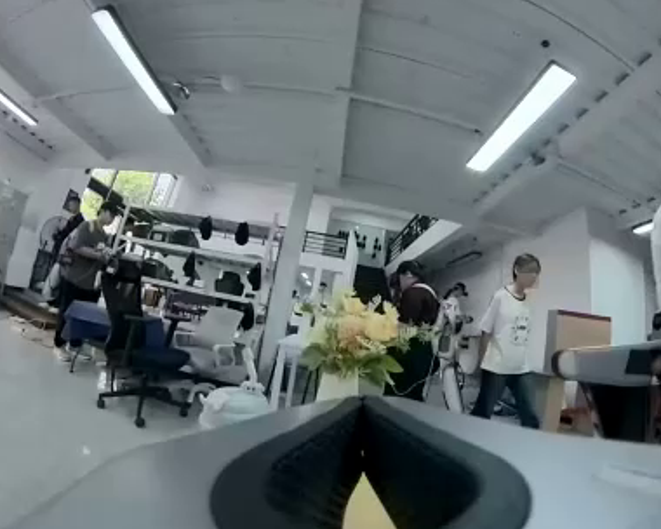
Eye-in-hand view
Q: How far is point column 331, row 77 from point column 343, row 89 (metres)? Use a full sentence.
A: Taking depth into account, point column 331, row 77 and point column 343, row 89 are 0.24 metres apart.
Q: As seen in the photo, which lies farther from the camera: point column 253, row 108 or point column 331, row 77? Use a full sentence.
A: Between point column 253, row 108 and point column 331, row 77, the one lying at greater depth is point column 253, row 108.
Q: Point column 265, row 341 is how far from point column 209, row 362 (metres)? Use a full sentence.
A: The Euclidean distance from point column 209, row 362 to point column 265, row 341 measures 0.94 metres.
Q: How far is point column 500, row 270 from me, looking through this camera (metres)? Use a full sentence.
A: The z-distance from the camera to point column 500, row 270 is 4.30 metres.
